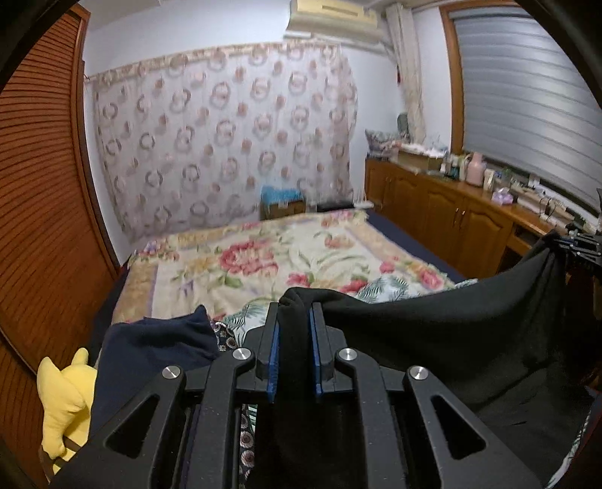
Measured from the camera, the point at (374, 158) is 1833 mm away.
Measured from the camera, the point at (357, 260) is 825 mm away.
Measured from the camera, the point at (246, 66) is 1300 mm away.
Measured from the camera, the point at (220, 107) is 1395 mm away.
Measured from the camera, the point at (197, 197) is 1652 mm away.
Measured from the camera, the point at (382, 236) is 999 mm away.
